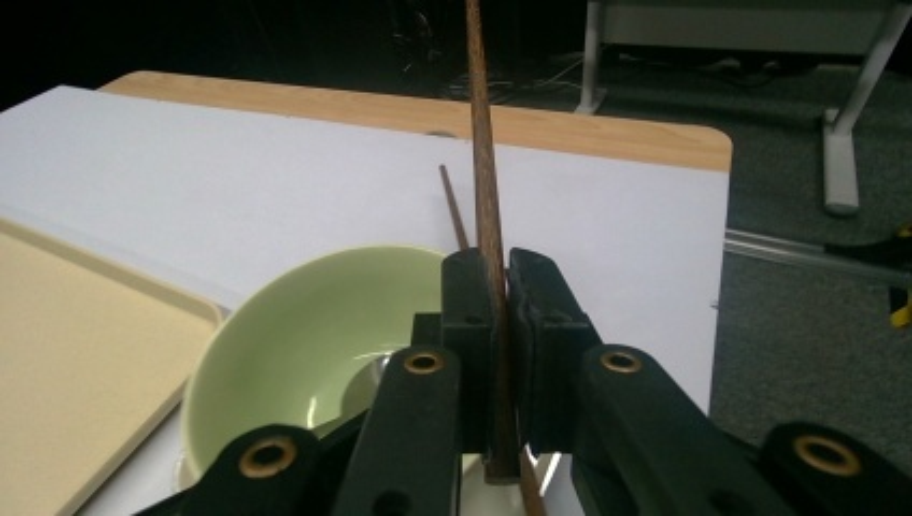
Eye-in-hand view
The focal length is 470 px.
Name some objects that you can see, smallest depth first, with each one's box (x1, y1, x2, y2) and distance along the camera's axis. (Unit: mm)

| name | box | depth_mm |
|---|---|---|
| light green bowl | [181, 245, 443, 482] | 211 |
| beige tray | [0, 219, 222, 514] | 276 |

